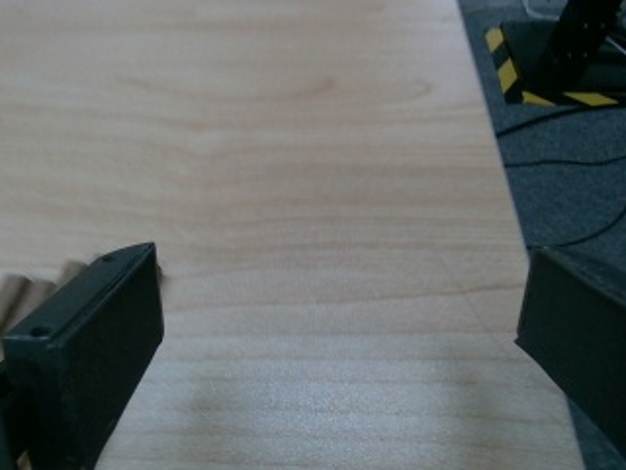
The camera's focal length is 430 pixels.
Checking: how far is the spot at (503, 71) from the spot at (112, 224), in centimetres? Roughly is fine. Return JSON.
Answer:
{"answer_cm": 125}
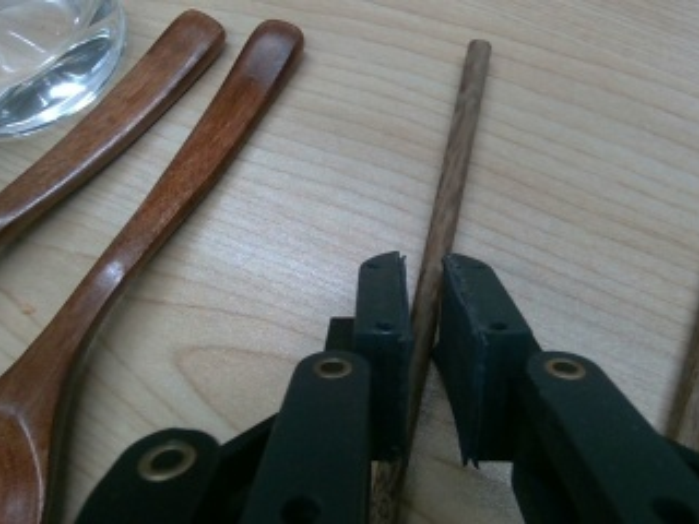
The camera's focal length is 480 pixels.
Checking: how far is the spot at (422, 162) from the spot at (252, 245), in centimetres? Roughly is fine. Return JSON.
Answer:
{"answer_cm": 5}
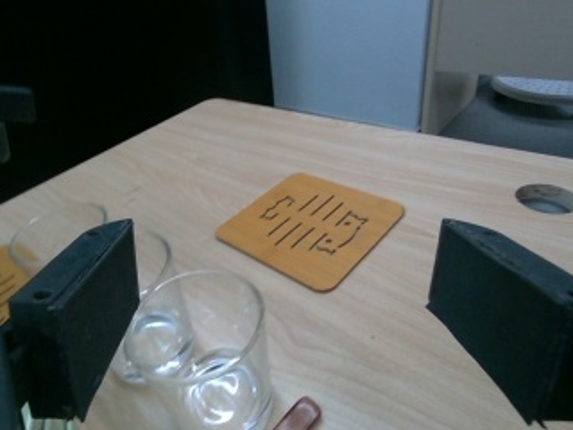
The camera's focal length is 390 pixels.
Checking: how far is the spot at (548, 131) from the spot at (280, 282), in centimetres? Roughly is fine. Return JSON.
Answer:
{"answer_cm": 175}
